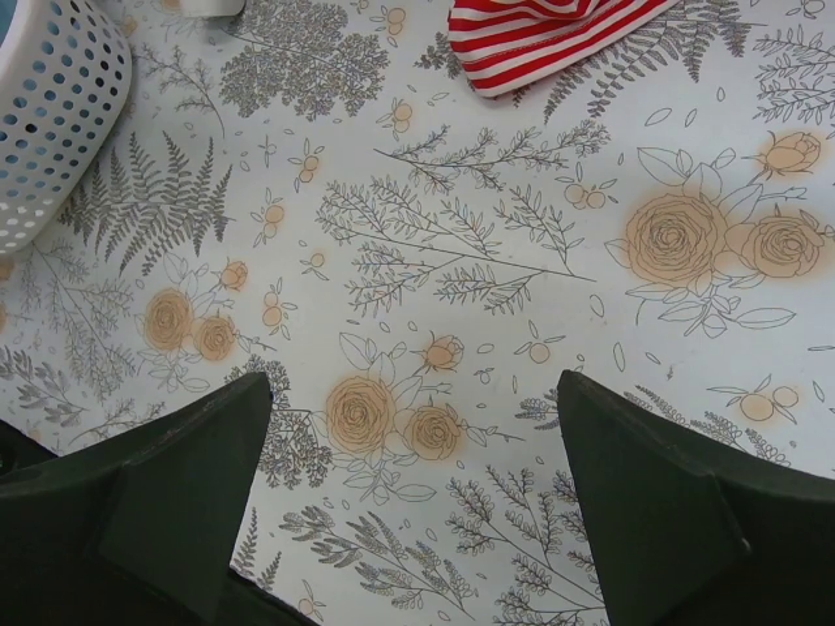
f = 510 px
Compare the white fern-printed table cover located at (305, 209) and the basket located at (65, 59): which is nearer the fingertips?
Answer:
The white fern-printed table cover
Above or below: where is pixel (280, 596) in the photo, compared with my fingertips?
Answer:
Below
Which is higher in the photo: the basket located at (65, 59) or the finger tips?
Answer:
The basket located at (65, 59)
